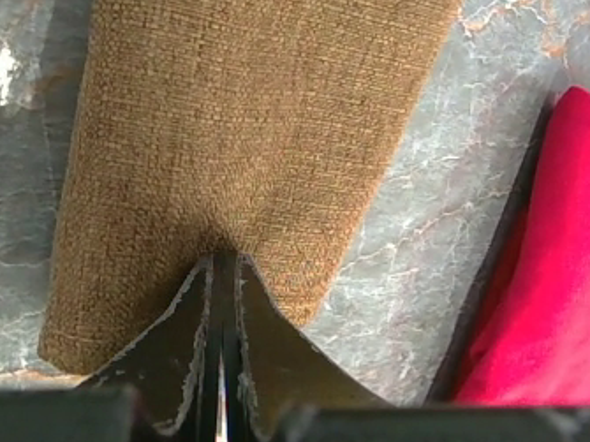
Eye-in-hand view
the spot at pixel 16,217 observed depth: 0.131 meters
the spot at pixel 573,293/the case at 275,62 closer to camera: The case at 275,62
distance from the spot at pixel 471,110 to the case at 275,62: 0.100 meters
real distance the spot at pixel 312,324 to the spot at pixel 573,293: 0.093 meters
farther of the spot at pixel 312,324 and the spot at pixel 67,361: The spot at pixel 312,324
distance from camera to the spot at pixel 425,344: 0.249 meters
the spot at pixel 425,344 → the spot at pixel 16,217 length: 0.161 meters
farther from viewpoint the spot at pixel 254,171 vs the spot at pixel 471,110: The spot at pixel 471,110
